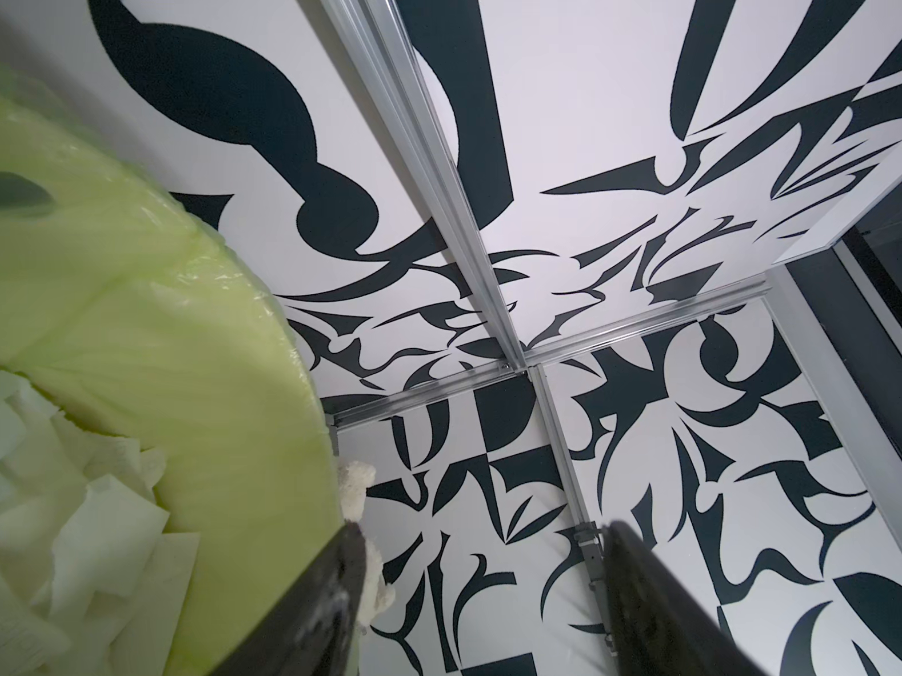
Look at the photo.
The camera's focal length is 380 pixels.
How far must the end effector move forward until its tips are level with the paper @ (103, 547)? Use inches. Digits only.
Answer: 2
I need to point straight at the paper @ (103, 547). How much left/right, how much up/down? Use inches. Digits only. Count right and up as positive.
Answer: -7, -3
